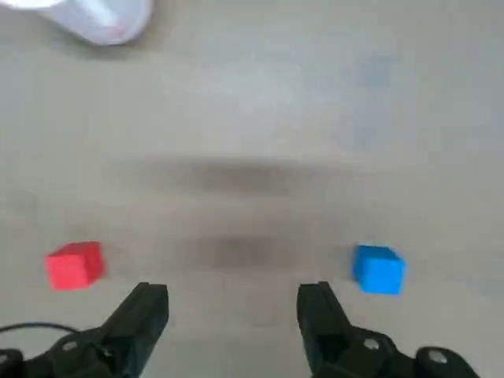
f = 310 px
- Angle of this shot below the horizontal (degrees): 79
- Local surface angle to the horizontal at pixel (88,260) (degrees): 88
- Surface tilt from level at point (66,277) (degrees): 2
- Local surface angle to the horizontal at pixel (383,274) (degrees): 3
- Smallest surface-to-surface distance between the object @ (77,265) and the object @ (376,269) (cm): 25.5
